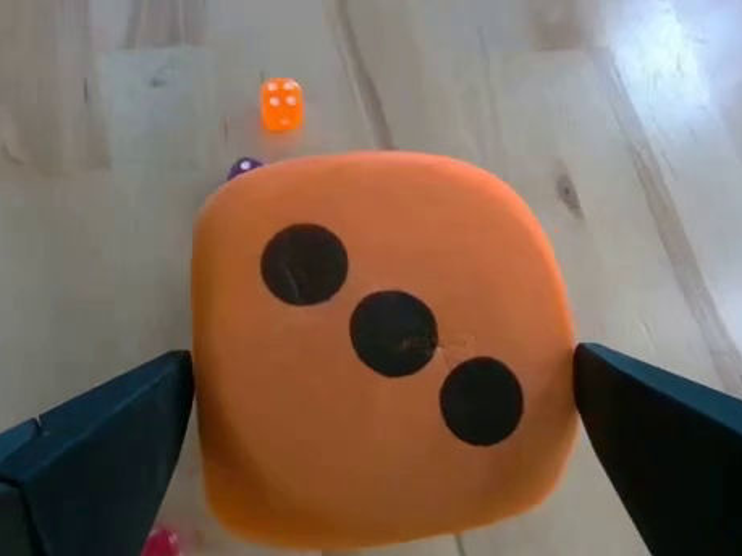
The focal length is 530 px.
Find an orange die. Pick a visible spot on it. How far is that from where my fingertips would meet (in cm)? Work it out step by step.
Where the fingertips would meet: at (396, 376), depth ≈ 10.9 cm
Orange die: at (383, 340), depth ≈ 10.1 cm
Ahead = object depth - fingertip depth = 10.1 - 10.9 = -0.8 cm
Right of the fingertips ≈ -0.3 cm
Down from the fingertips ≈ -0.8 cm
Total distance = √(ahead² + right² + down²) = √((-0.8)² + (-0.3)² + (-0.8)²) = 1.2 cm
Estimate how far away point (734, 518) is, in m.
0.069
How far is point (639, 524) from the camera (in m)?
0.089
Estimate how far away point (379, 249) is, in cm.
10.4
